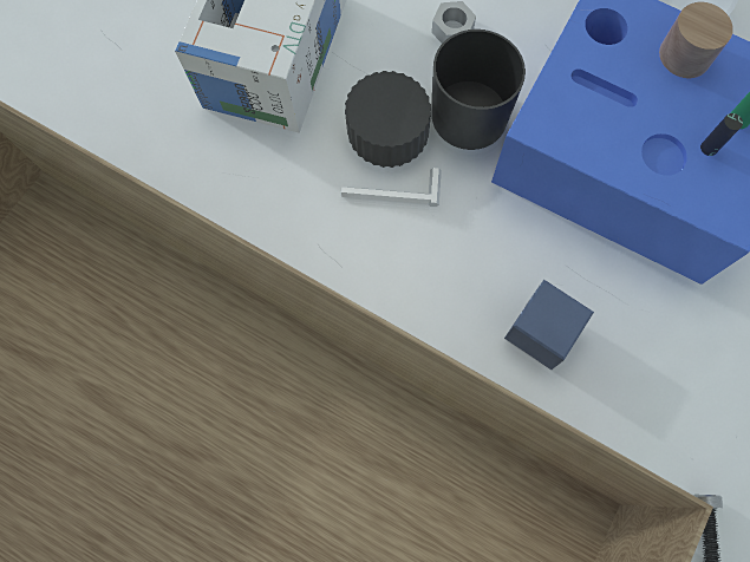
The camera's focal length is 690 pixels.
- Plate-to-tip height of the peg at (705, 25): 2.8 centimetres
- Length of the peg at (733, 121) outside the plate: 2.9 centimetres
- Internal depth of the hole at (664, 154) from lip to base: 0.5 centimetres
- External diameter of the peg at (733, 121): 1.0 centimetres
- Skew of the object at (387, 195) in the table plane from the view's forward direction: 81 deg
